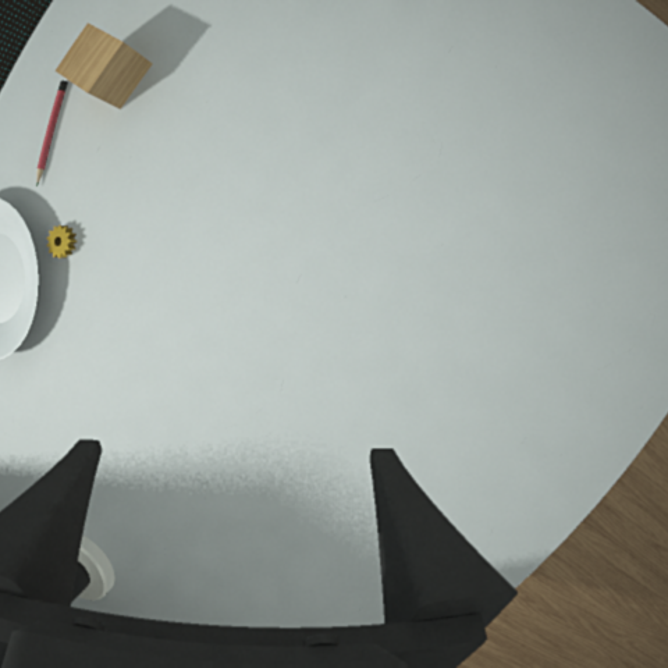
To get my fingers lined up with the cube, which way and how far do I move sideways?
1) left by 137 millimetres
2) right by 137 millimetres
1) left by 137 millimetres
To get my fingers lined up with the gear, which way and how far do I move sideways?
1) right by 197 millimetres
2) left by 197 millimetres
2) left by 197 millimetres
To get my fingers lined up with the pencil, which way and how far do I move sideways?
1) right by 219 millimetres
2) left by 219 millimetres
2) left by 219 millimetres
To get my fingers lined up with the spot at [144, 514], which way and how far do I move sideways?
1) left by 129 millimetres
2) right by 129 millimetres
1) left by 129 millimetres
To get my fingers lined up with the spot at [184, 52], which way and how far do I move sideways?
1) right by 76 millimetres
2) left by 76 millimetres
2) left by 76 millimetres
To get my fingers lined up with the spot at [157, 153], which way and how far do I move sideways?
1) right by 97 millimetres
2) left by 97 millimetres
2) left by 97 millimetres
